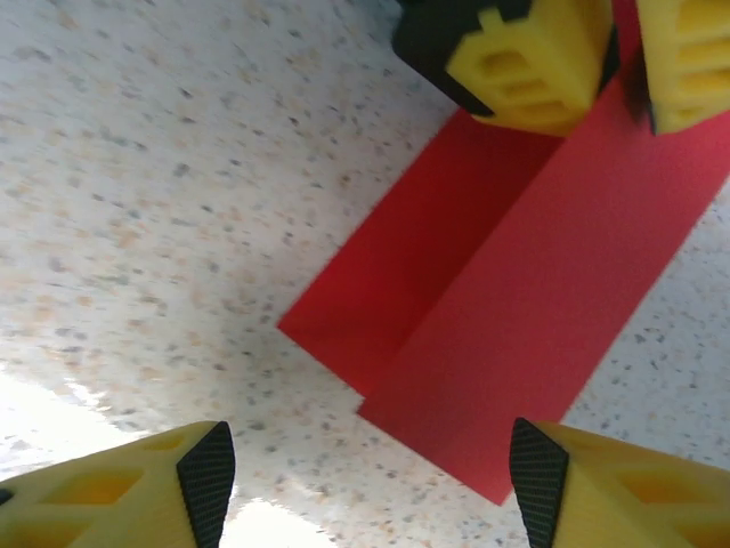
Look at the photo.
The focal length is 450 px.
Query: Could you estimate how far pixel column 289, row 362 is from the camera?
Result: 13.4 centimetres.
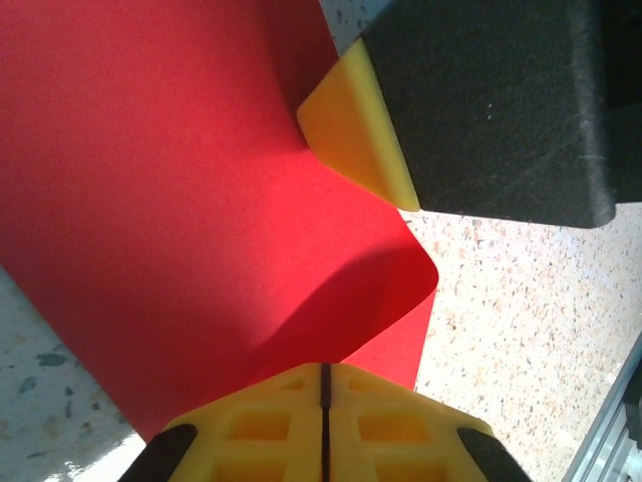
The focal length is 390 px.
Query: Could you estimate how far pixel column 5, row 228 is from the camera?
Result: 7.3 centimetres.
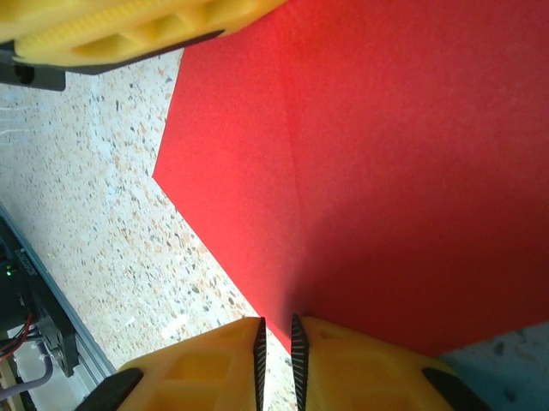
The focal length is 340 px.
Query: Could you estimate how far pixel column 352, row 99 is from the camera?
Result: 6.6 centimetres.
